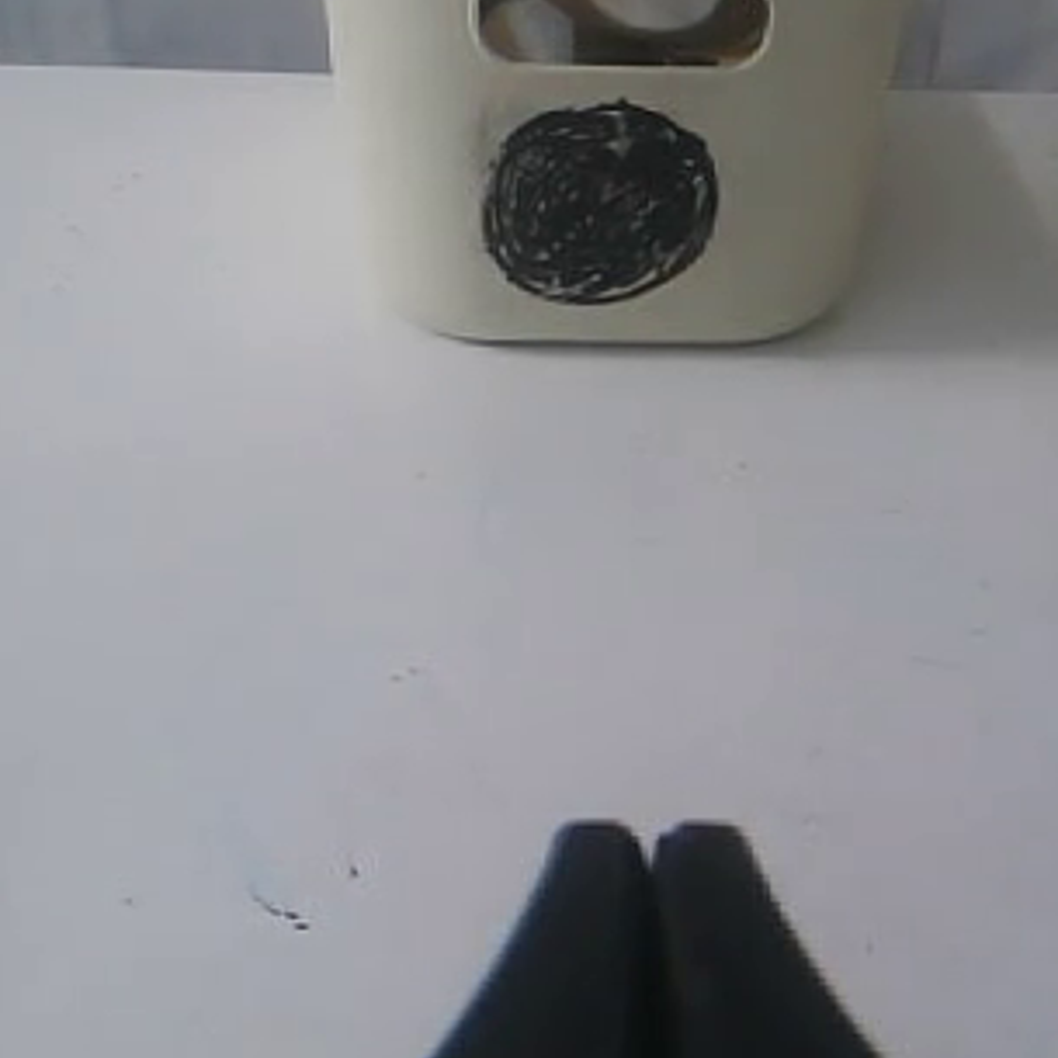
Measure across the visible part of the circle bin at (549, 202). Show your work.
Physical span ≈ 15.7 cm
Edge pixels: (331, 39), (900, 39)
Apparent span = 900 − 331 = 569 px
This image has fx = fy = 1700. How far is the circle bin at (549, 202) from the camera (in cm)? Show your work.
Depth = focal length × physical span ÷ apparent span = 1700 × 15.7 ÷ 569 = 46.9 cm
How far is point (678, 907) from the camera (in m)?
0.101
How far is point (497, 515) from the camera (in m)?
0.446
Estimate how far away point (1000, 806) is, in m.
0.363
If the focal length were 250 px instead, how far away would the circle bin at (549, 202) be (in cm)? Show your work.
Depth = focal length × physical span ÷ apparent span = 250 × 15.7 ÷ 569 = 6.9 cm
